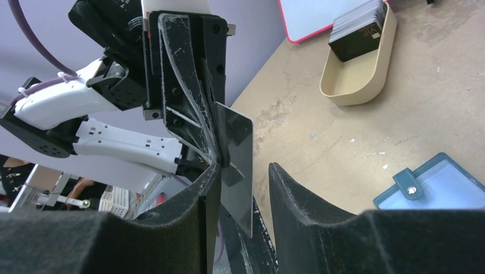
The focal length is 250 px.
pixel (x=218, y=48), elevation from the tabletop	28.3 centimeters
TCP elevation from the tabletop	26.1 centimeters
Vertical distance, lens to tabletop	34.9 centimeters
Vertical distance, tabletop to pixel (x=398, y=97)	0.0 centimeters
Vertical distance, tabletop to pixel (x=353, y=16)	6.1 centimeters
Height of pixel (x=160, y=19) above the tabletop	33.1 centimeters
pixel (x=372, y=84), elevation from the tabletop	3.4 centimeters
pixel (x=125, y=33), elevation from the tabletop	34.5 centimeters
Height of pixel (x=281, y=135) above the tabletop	0.0 centimeters
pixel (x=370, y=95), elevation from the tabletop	1.6 centimeters
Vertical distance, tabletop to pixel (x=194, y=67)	29.4 centimeters
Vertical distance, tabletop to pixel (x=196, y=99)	28.5 centimeters
